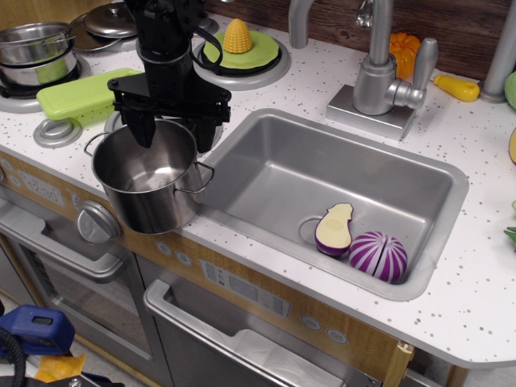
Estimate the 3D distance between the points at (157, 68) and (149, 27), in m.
0.037
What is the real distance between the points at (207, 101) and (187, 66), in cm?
3.3
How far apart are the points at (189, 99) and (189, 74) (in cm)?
2.7
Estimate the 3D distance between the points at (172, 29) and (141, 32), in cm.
2.5
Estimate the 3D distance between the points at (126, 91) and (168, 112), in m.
0.040
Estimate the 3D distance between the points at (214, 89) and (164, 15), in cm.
8.5
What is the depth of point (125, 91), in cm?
40.6
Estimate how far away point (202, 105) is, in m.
0.423
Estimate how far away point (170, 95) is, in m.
0.399
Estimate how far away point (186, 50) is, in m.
0.368
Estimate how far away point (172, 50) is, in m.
0.358
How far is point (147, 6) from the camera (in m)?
0.341
